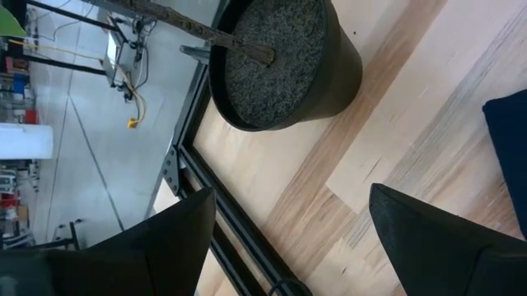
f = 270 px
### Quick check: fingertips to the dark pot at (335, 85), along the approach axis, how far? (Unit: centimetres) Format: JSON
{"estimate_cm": 10.9}

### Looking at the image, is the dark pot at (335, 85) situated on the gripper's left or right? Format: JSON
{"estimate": "right"}

